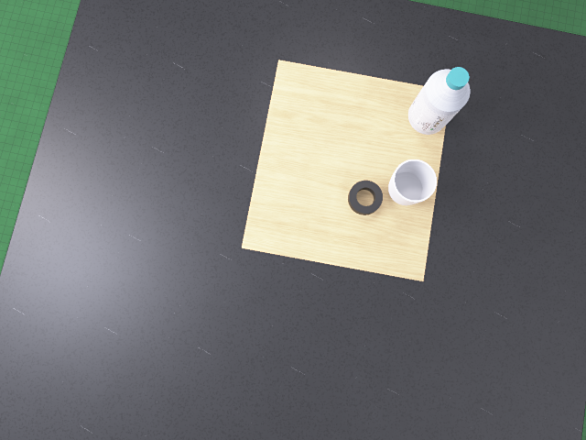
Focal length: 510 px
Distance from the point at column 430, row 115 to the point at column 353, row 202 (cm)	18.7
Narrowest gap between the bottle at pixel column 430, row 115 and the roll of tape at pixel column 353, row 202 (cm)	12.6
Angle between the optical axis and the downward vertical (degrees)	8
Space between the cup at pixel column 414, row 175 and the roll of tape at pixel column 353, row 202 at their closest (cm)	1.4
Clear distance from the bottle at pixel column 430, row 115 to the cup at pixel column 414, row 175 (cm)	6.9
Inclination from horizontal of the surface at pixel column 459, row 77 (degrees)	0
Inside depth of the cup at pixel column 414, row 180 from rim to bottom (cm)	5.9
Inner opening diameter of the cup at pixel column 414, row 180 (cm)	6.5
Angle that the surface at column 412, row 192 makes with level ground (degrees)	0
